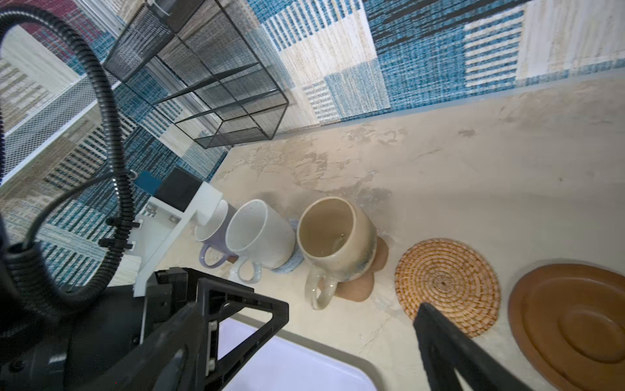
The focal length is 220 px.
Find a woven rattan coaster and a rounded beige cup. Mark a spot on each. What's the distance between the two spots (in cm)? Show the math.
Woven rattan coaster: at (443, 274), depth ≈ 26.6 cm
Rounded beige cup: at (337, 258), depth ≈ 25.4 cm
Offset in the image plane ≈ 13.3 cm
Depth offset = 26.6 − 25.4 = 1.2 cm
Distance = √(offset in the image plane² + depth offset²) = √(13.3² + 1.2²) = 13.4 cm
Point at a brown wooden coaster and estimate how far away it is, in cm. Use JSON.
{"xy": [567, 299], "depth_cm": 20.5}
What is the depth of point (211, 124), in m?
0.80
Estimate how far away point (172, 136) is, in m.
0.74
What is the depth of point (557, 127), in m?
0.29
